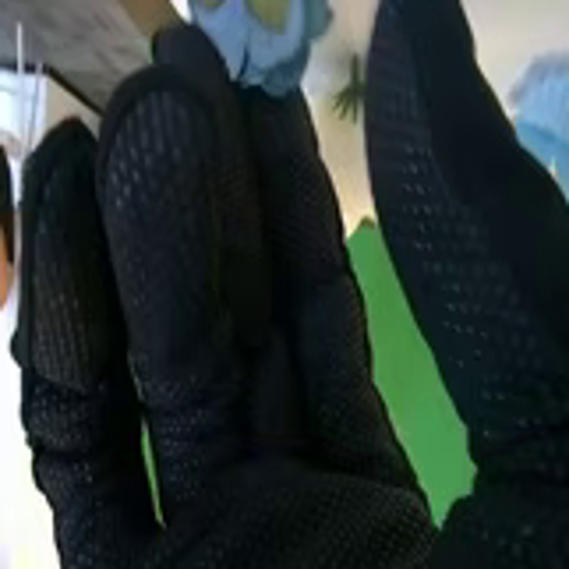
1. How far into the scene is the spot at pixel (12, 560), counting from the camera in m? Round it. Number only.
2.4
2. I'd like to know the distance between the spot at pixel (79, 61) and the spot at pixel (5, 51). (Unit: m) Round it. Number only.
0.5
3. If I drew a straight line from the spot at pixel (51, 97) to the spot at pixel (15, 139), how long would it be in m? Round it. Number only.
0.3
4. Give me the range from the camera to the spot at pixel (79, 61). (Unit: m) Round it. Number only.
2.3
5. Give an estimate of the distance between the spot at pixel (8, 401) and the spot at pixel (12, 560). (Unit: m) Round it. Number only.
0.6
